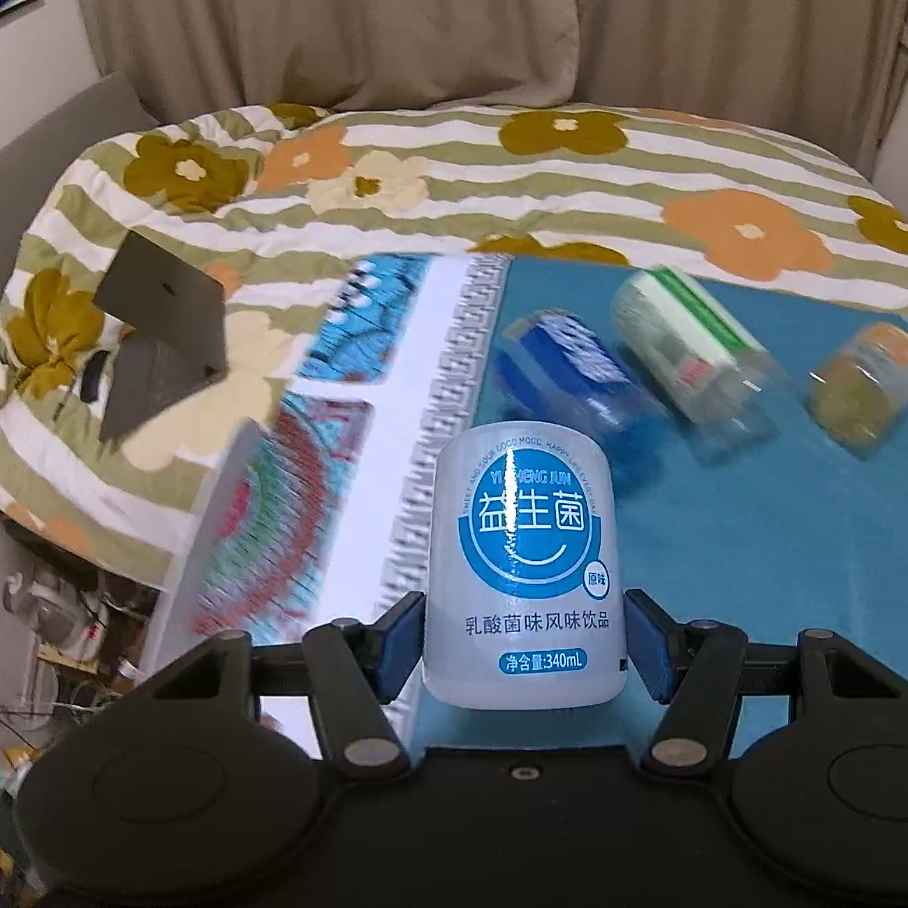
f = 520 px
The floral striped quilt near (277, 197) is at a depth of 838mm.
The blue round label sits 127mm from the camera.
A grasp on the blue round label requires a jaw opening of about 35mm.
